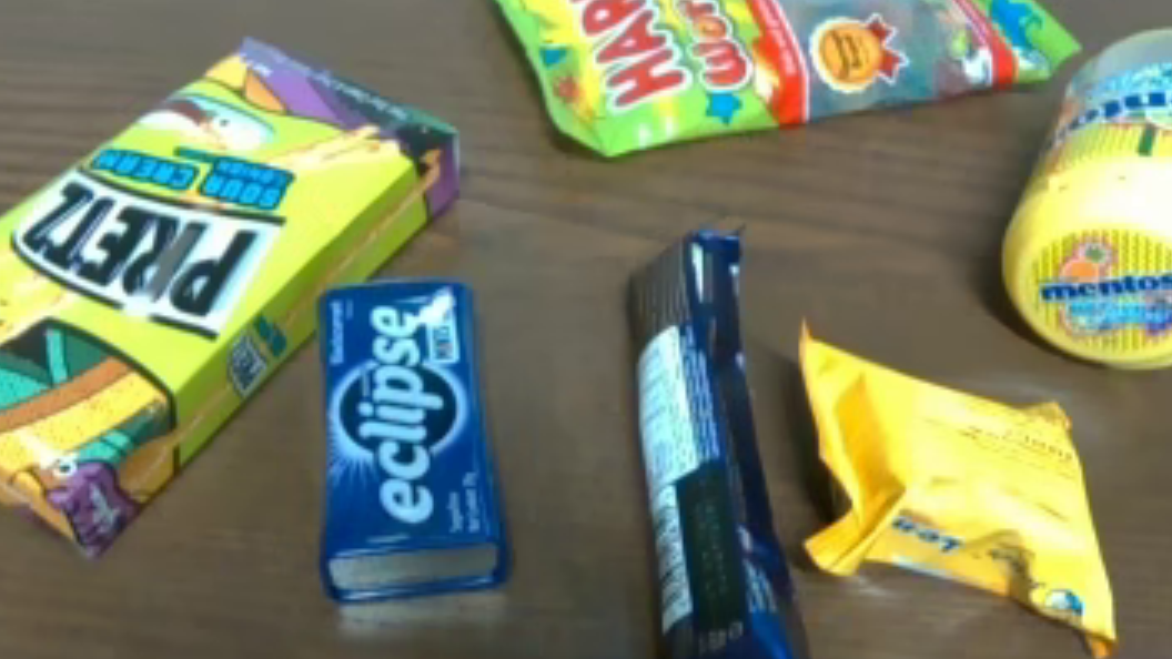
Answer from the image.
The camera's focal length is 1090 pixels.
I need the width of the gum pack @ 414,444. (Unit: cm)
3.5cm

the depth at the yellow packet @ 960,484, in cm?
22.2cm

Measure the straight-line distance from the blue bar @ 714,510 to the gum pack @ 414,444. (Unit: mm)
67mm

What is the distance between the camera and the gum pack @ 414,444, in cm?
24.0cm

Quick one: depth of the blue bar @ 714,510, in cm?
22.7cm

